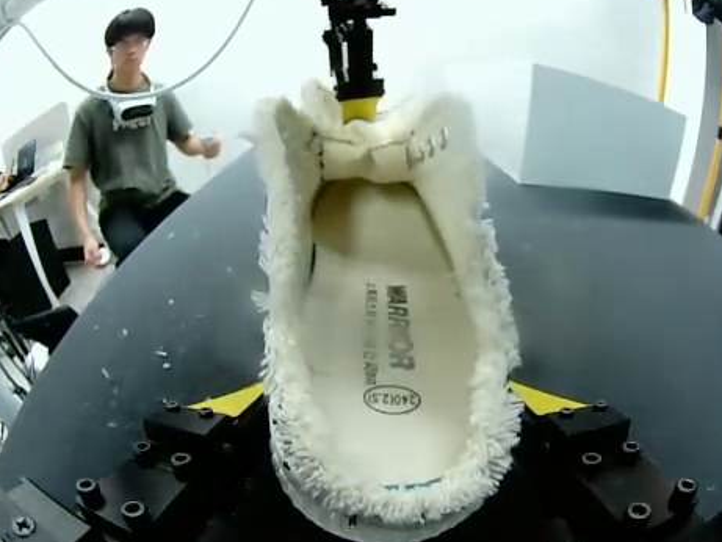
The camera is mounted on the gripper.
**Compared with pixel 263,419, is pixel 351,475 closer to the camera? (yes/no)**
Yes.

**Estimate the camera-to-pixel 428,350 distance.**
~4.4 inches.

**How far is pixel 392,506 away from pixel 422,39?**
~63.5 inches.

